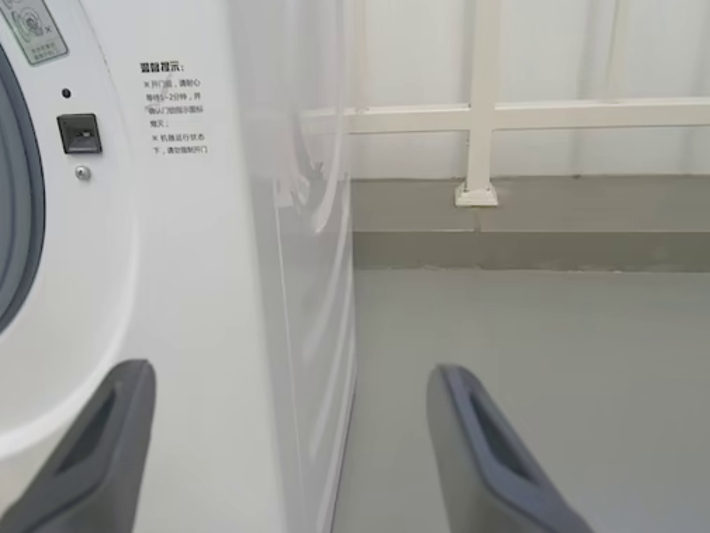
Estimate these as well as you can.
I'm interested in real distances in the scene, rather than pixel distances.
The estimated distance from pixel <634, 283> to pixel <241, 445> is 856 mm.
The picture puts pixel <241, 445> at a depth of 420 mm.
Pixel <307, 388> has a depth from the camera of 502 mm.
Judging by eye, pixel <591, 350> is 954 mm from the camera.
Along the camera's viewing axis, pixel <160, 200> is 347 mm out.
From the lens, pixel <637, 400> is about 860 mm away.
